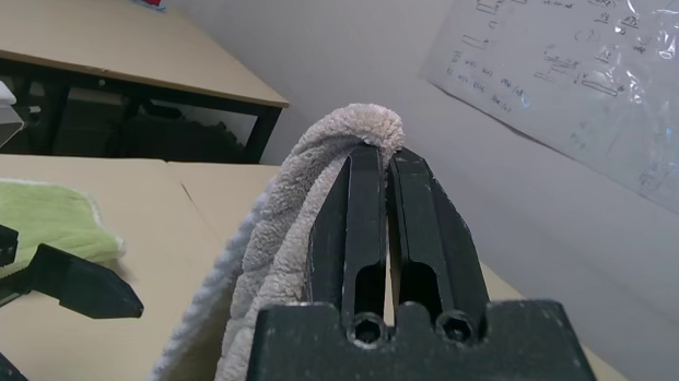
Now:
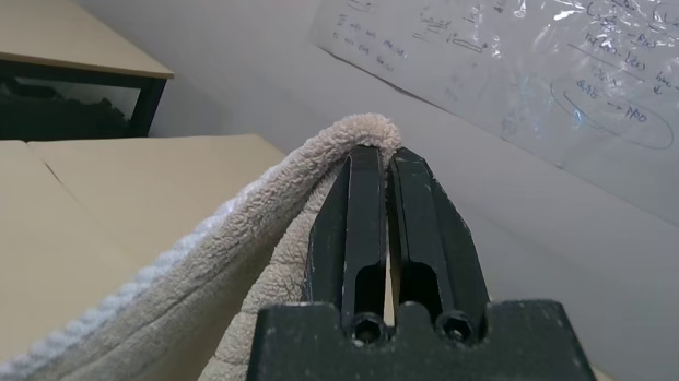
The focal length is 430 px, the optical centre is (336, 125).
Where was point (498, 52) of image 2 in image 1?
[637, 97]
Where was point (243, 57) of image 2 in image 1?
[353, 90]
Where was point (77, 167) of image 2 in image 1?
[204, 188]
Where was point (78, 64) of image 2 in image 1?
[206, 91]
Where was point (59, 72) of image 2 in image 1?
[190, 97]
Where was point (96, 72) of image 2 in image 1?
[220, 98]
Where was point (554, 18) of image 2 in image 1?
out of view
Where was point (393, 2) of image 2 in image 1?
[513, 40]
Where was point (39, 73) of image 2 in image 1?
[174, 97]
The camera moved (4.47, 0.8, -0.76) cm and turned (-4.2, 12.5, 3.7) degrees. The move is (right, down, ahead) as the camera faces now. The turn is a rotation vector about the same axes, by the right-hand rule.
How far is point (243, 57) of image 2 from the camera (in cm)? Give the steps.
Match in image 1: (353, 90)
Lens distortion: small
Without the rotation = (353, 90) rotated by (4.2, -12.5, -3.7) degrees = (255, 59)
Disparity in x = 255 - 243 = 12 px
Pixels from centre = 255 - 336 = -81 px
Depth = (focal length * move right - pixels from centre * move ahead) / disparity = (430 * 4.47 - (-81) * (-0.76)) / 12 = (1922.1 - 61.56) / 12 = 1860.54 / 12 = 155.0 cm
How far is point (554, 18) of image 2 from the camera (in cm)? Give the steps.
Match in image 1: out of view, so can't triangulate
Depth by eye ≈ 109.7 cm
